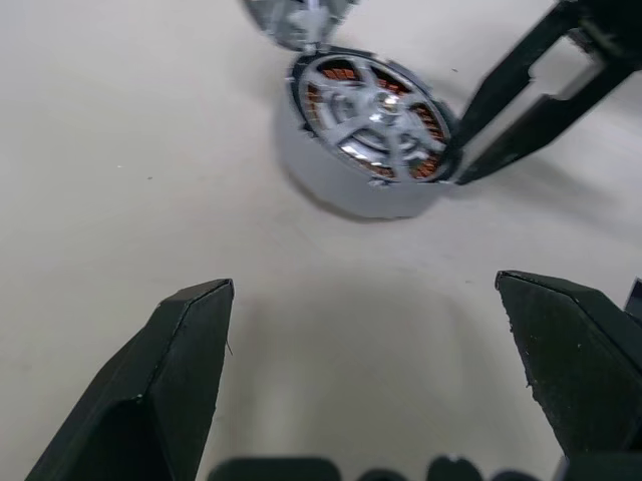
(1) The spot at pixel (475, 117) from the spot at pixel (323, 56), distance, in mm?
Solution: 76 mm
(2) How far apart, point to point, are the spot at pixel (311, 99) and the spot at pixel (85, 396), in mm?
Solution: 146 mm
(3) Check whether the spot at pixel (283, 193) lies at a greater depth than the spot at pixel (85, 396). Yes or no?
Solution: Yes
